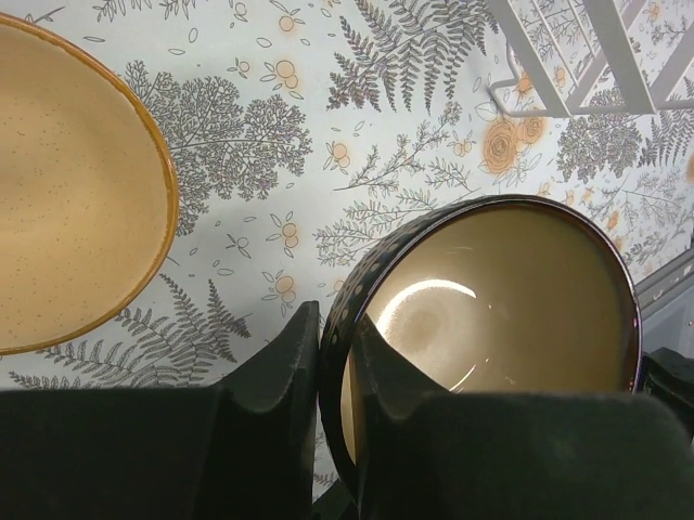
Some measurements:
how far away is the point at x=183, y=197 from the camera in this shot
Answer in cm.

23.6

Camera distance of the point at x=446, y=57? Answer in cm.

29.9

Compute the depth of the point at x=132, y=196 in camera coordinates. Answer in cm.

16.5

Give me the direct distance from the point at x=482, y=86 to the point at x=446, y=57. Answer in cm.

4.2

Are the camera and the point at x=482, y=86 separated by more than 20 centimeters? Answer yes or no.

Yes

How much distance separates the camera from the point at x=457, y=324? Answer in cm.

17.6

